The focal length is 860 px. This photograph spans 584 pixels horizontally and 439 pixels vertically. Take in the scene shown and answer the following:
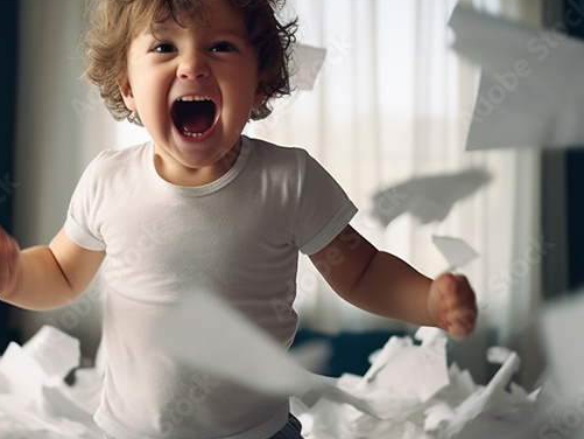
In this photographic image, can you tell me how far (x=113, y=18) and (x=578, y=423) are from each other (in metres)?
0.54

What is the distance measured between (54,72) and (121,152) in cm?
242

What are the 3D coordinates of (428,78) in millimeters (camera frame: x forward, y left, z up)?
(3255, -498, 518)

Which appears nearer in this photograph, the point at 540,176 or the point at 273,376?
the point at 273,376

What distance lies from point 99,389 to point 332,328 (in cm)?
208

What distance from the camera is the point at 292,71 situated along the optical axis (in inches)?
36.8

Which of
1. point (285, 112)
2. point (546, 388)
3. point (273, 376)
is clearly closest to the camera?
point (273, 376)

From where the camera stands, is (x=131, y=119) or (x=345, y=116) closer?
(x=131, y=119)

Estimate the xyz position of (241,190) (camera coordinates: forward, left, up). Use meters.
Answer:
(0.79, 0.05, 0.03)

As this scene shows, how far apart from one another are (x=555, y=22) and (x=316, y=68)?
259 centimetres

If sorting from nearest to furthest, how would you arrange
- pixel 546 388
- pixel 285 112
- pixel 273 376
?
pixel 273 376 < pixel 546 388 < pixel 285 112

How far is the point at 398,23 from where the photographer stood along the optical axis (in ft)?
10.7

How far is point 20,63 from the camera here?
3123mm

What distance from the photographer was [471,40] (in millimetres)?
662

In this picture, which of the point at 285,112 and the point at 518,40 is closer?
the point at 518,40

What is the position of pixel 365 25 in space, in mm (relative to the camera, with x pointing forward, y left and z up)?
(3216, -266, 712)

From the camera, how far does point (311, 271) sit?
3.03 meters

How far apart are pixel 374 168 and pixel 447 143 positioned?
29cm

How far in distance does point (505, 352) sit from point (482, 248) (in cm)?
200

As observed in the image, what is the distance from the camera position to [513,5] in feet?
11.0

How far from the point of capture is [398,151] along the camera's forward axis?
10.7 ft

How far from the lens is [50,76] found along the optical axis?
3.13 metres

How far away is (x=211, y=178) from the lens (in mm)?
797
